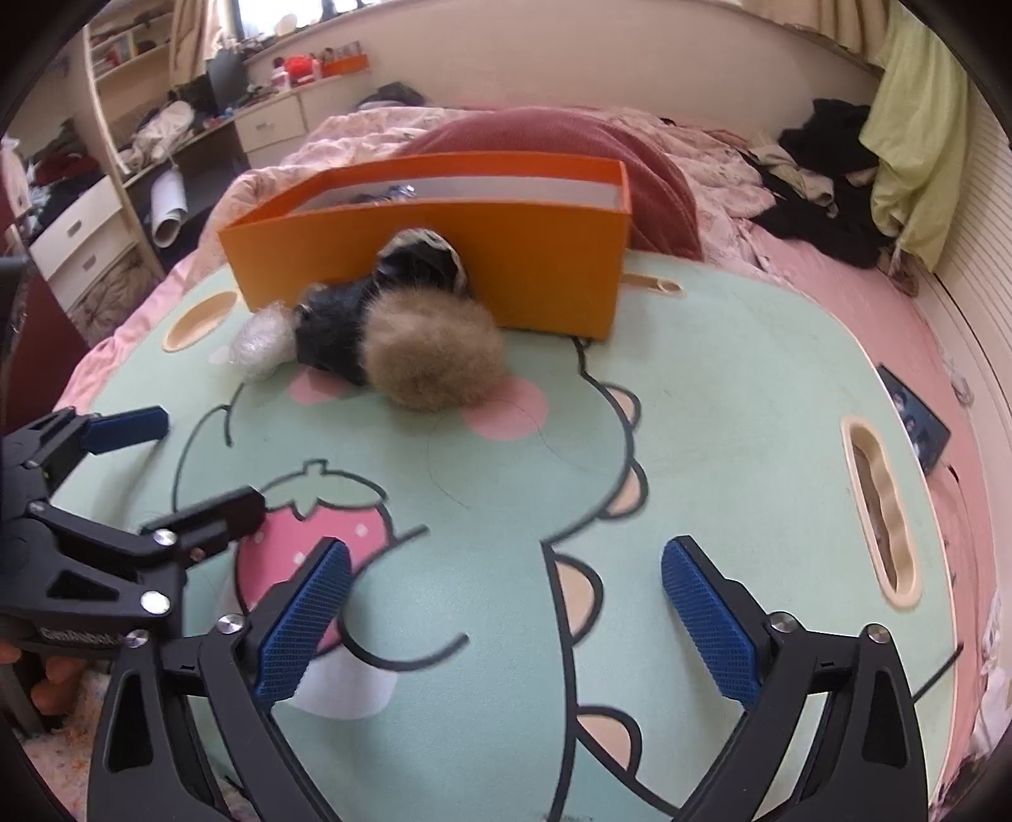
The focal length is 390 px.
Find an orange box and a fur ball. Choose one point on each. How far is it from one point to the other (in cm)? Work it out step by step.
Orange box: pixel (536, 226), depth ≈ 14.3 cm
Fur ball: pixel (430, 346), depth ≈ 13.2 cm
Difference in the image plane ≈ 6.6 cm
Depth difference = 14.3 - 13.2 = 1.1 cm
Distance = √(difference in the image plane² + depth difference²) = √(6.6² + 1.1²) = 6.7 cm
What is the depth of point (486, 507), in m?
0.132
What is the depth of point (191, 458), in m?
0.147
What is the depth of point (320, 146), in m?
0.628
